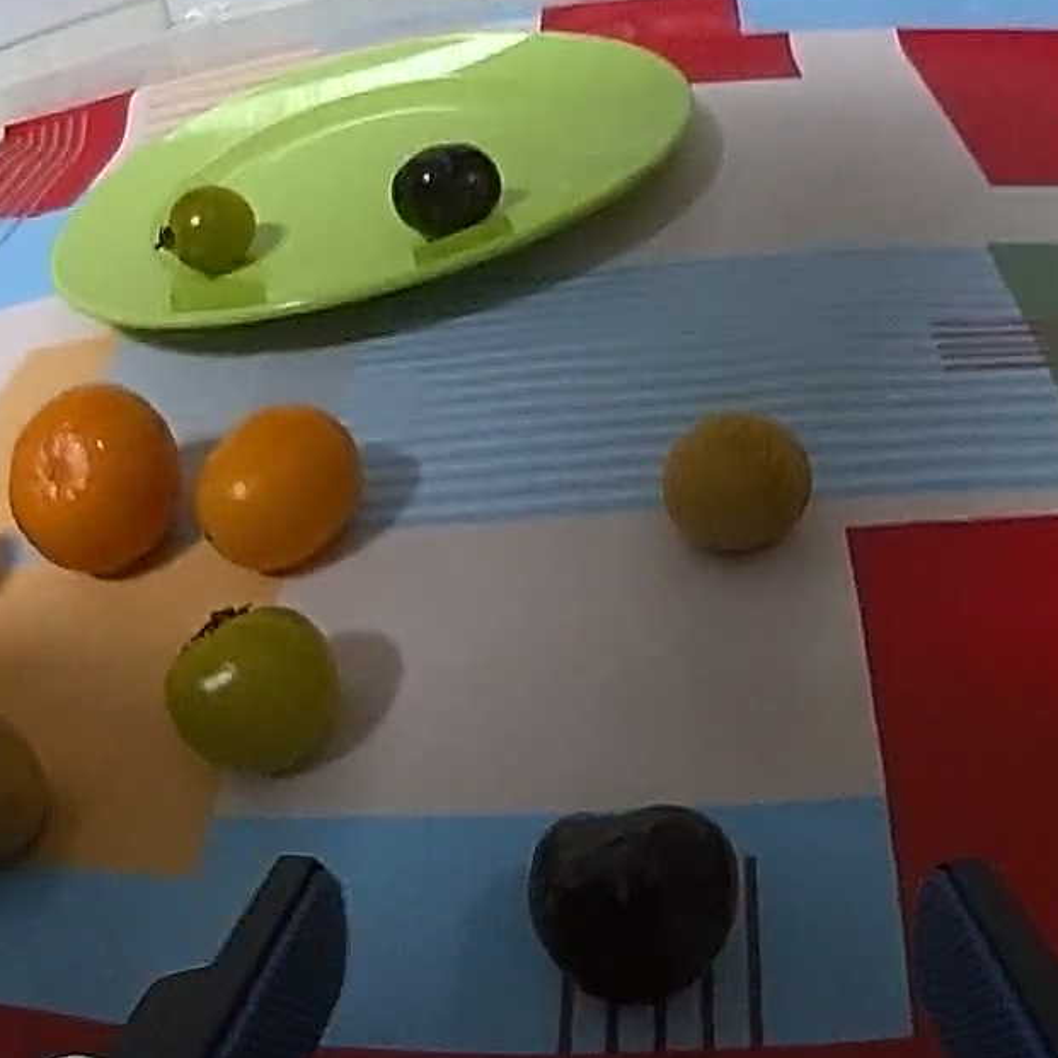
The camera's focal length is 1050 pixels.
1. Does the black fruit seen at (627,895) surpass 1.4 centimeters in width? Reply YES or NO.
YES
2. Any idea how wide the olive-yellow fruit seen at (741,472) is (centimetres)? Number only.
2.7
3. I'm wondering how far the black fruit seen at (627,895) is from the dark green fruit seen at (447,188). Report lengths in centimetres. Number only.
21.2
4. What's the z-distance of the black fruit seen at (627,895) from the camera (centimetres)? Number only.
12.6
5. Which is closer to where the photo was taken from, the green plate or the olive-yellow fruit seen at (741,472)?
olive-yellow fruit
